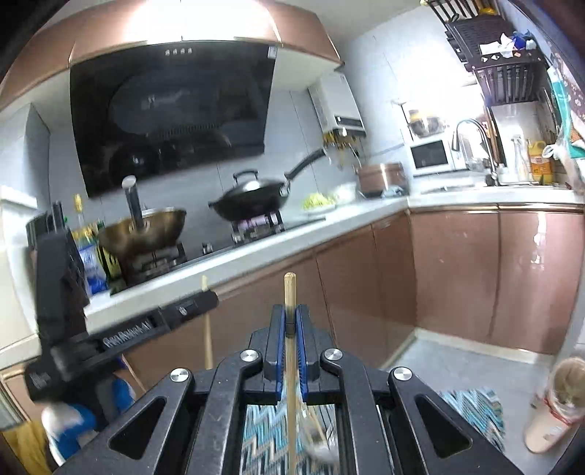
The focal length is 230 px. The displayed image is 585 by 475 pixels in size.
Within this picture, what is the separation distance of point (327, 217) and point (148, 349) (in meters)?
0.706

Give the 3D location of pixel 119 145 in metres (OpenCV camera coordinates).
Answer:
(-0.669, -0.430, 0.618)

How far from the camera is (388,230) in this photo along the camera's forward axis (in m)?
0.852

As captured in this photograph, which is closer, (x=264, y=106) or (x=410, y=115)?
(x=264, y=106)

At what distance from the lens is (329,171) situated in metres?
1.427

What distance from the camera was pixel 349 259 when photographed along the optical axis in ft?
2.376

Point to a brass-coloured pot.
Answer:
(143, 226)

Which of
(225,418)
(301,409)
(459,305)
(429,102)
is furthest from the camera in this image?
(429,102)

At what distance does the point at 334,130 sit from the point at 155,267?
1295mm

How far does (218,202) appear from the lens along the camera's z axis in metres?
0.777

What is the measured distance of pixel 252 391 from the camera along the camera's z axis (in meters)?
0.068

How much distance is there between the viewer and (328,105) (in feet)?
4.010

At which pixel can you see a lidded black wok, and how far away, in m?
(252,200), 0.753 m

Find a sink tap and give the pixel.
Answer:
[491,159]

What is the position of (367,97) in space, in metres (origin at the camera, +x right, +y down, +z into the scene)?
(0.602, -1.209, 1.348)

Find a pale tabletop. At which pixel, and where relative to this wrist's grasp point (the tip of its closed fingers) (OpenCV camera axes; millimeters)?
(329, 226), offset (117, -119, 527)

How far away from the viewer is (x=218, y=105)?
0.747m

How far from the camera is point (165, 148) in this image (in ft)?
2.520

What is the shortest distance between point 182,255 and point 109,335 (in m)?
0.699

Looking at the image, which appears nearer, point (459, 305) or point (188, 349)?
point (188, 349)

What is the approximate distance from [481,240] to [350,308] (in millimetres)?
637
